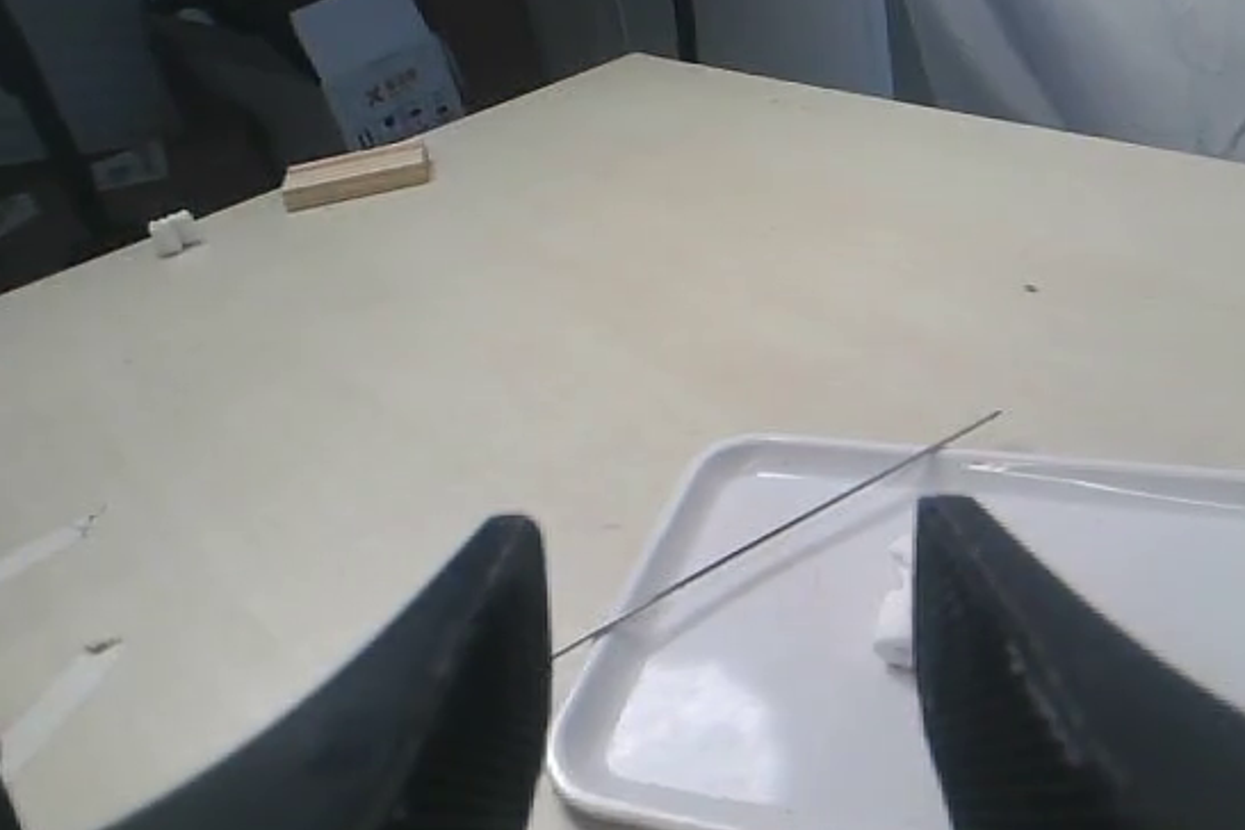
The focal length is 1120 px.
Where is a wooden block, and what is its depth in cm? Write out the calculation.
Location: (359, 172)
Edges: (281, 192), (430, 159)
Apparent span = sqrt((430 - 281)^2 + (192 - 159)^2) = 153 px
Real span ≈ 12.0 cm
Distance = focal length * real span / apparent span = 1120 * 12.0 / 153 = 87.8 cm
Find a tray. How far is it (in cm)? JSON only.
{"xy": [1241, 607], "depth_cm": 39.3}
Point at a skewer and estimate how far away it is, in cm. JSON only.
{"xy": [812, 511], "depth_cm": 47.3}
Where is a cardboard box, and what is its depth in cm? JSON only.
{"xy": [368, 42], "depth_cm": 176.7}
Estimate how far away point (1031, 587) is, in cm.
9.5
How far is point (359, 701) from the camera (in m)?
0.081
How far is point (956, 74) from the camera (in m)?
1.142
